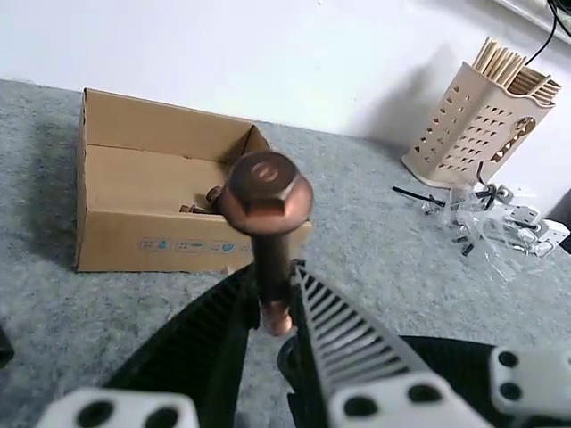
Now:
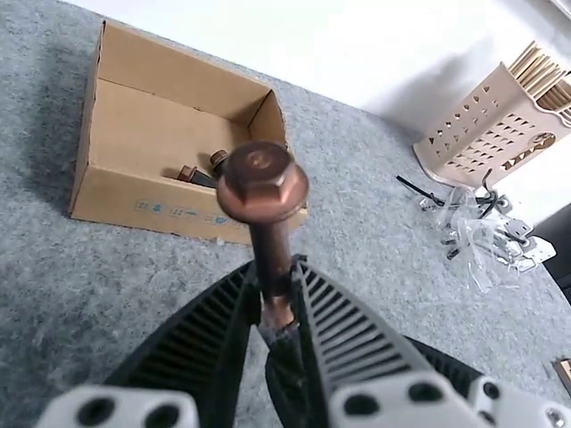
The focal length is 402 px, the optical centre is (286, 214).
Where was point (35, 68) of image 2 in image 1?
[26, 145]
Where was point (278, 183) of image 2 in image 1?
moved
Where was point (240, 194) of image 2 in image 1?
moved
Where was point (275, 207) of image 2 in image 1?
moved
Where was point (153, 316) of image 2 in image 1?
hidden
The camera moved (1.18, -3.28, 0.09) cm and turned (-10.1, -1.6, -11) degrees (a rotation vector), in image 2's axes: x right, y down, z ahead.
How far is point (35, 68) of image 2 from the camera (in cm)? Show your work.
In image 1: (26, 145)
Lens distortion: small
Without the rotation = (26, 145) rotated by (10.1, 1.6, 11) degrees = (52, 21)
Parallax in y = 21 - 68 = -47 px
Pixels from centre = 21 - 214 = -193 px
Depth = (focal length × move down - pixels from centre × move ahead) / parallax = (402 × (-3.28) - (-193) × 0.09) / (-47) = (-1318.56 - (-17.37)) / (-47) = -1301.19 / (-47) = 27.7 cm
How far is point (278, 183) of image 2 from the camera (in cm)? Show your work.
In image 1: it moved, so can't triangulate
Estimated depth ≈ 9.3 cm
